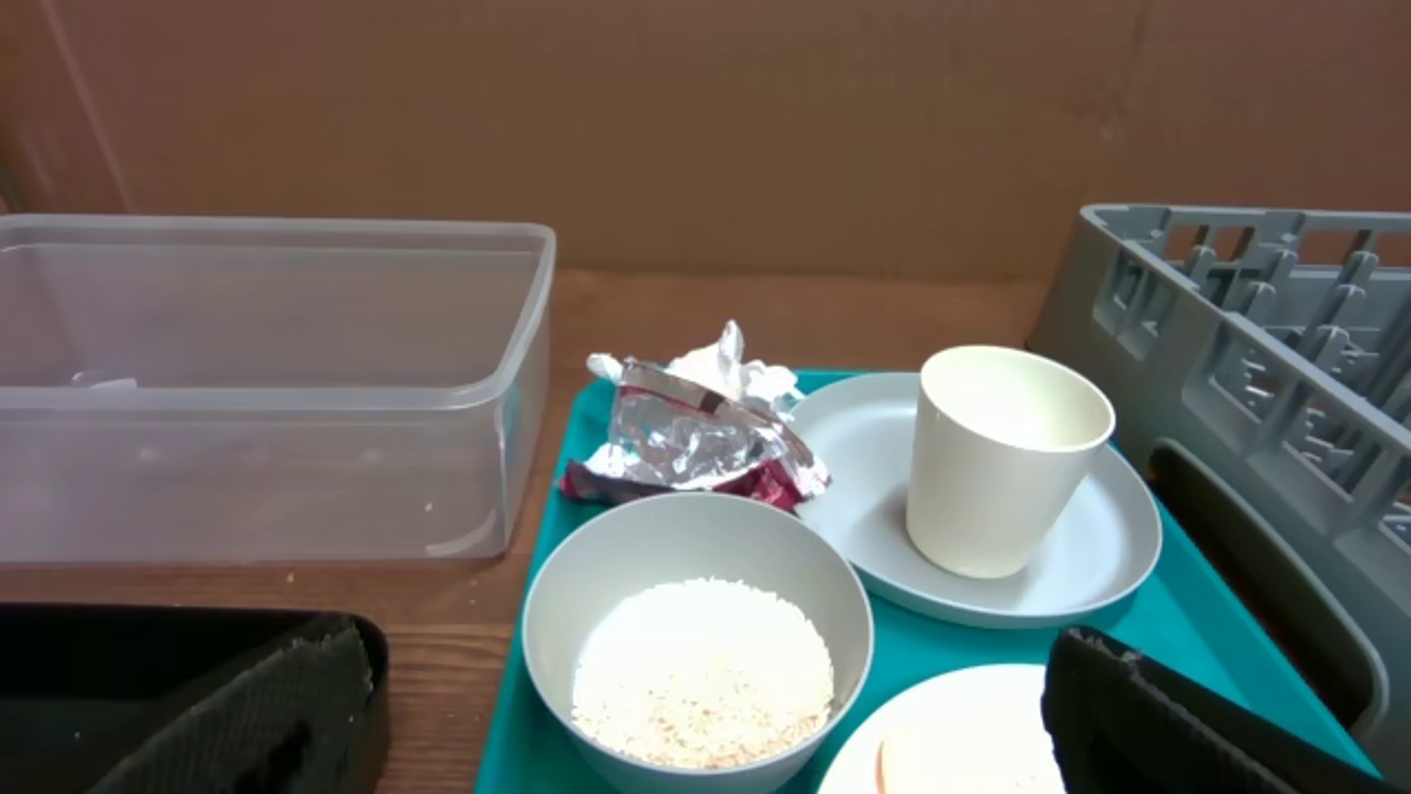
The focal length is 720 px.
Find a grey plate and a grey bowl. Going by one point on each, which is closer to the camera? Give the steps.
Grey plate: pixel (1094, 561), depth: about 33.5 cm
Grey bowl: pixel (677, 537), depth: about 30.2 cm
Compare the depths: 30.2 < 33.5
Closer: grey bowl
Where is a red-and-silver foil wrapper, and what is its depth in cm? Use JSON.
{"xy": [693, 442], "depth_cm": 34.3}
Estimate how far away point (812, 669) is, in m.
0.27
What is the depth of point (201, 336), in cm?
43.2
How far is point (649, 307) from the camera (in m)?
0.56
